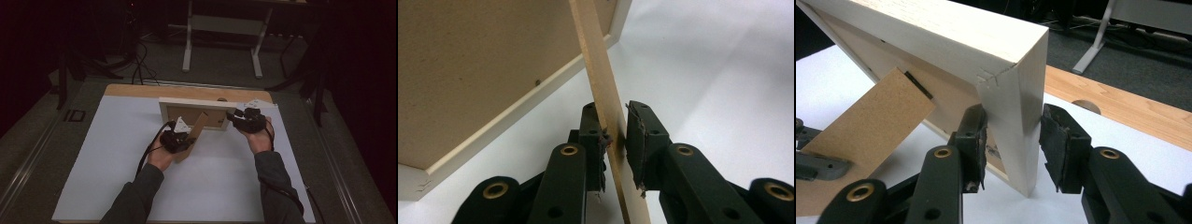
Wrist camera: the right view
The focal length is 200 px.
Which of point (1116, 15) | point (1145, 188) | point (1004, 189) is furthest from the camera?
point (1116, 15)

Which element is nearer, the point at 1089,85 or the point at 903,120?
the point at 903,120

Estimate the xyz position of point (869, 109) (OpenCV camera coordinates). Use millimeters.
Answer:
(-107, -2, 174)

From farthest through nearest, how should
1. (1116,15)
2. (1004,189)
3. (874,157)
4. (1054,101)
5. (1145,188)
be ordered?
(1116,15) > (1054,101) > (1004,189) > (874,157) > (1145,188)

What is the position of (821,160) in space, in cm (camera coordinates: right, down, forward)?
(-13.3, 3.8, 15.5)

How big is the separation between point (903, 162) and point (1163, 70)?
168.7 centimetres

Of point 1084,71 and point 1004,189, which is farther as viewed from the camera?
point 1084,71

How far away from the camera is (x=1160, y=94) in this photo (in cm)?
119.3

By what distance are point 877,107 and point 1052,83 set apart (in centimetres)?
29.6

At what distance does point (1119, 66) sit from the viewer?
4.557 ft

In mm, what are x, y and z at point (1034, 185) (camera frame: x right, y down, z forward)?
(45, 81, 221)

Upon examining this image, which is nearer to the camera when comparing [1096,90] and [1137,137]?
[1137,137]

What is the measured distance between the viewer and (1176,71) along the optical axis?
1329mm

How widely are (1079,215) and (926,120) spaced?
0.223m

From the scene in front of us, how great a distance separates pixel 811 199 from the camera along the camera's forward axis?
0.562ft

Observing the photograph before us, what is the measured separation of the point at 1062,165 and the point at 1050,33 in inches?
73.45

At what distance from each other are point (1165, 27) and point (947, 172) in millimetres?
1662

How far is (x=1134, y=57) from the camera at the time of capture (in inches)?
57.45

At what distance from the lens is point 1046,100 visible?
12.73 inches

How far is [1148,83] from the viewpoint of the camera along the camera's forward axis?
1261 mm

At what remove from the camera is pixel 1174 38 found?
1.553 meters

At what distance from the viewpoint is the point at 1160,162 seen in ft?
0.802
